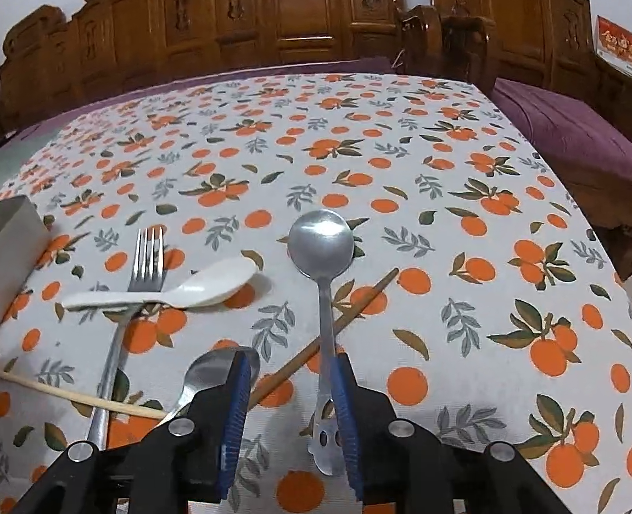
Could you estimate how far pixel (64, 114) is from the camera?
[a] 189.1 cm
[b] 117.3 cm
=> [b]
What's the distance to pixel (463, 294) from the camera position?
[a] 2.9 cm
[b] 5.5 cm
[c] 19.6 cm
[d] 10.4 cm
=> [c]
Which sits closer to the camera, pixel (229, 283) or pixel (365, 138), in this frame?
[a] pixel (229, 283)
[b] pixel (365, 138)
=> [a]
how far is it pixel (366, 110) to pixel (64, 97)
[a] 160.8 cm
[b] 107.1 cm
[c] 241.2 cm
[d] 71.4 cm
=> [a]
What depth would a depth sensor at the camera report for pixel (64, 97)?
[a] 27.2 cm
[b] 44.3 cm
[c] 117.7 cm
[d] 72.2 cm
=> [c]
